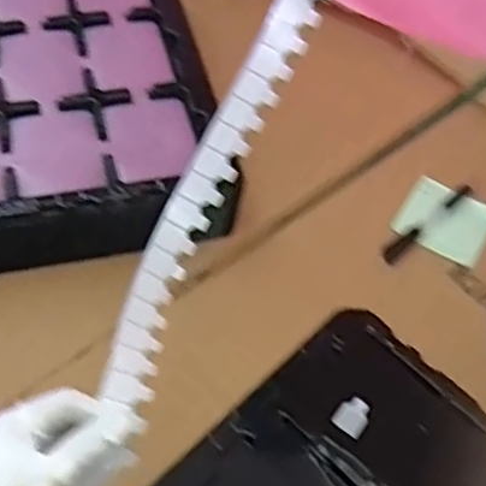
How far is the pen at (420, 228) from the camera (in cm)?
67.6
